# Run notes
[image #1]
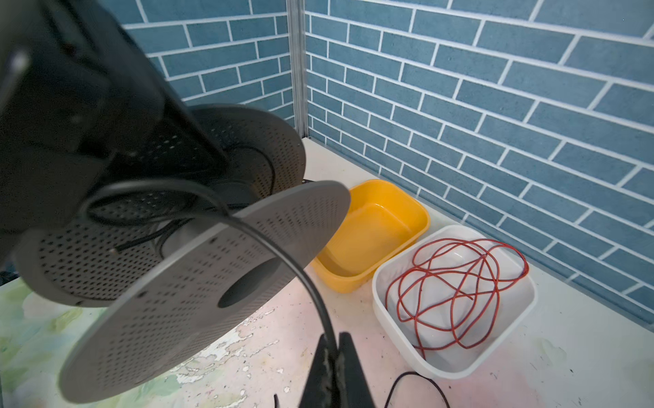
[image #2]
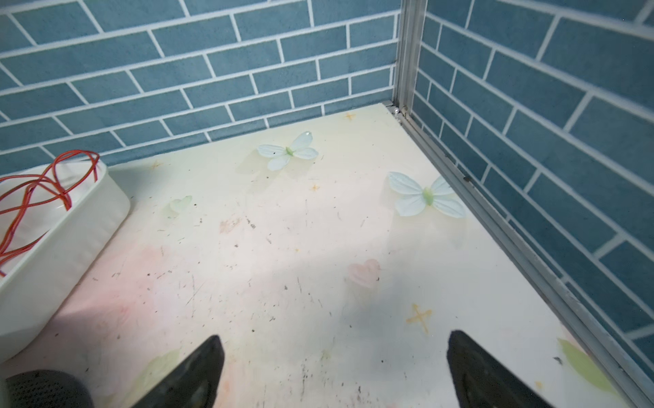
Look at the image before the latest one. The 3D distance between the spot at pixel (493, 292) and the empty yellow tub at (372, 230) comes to 23.0 cm.
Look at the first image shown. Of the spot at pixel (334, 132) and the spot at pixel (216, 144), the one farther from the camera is the spot at pixel (334, 132).
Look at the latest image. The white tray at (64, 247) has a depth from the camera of 25.9 cm.
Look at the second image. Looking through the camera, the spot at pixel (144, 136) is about 45.3 cm away.
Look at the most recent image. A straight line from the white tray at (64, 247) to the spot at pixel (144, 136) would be 27.2 cm long.
